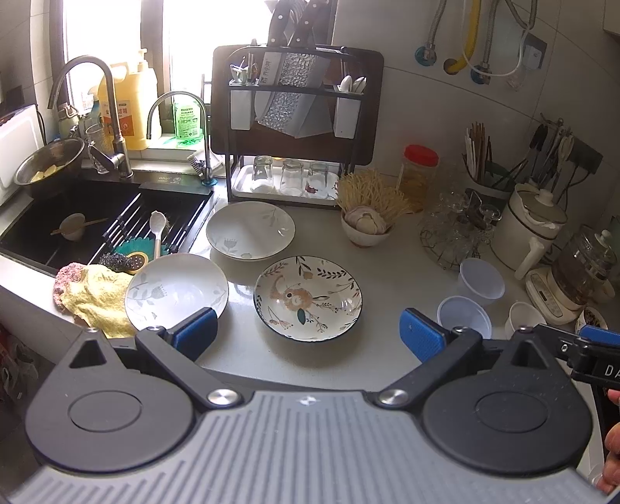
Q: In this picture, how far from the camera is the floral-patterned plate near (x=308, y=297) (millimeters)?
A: 507
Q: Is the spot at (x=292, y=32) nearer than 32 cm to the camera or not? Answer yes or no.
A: No
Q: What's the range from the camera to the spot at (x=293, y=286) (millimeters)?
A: 522
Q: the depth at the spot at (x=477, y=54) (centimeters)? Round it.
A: 52
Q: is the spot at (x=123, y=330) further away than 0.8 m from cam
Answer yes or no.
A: No
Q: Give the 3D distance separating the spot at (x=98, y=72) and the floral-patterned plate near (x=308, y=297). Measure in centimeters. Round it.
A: 101
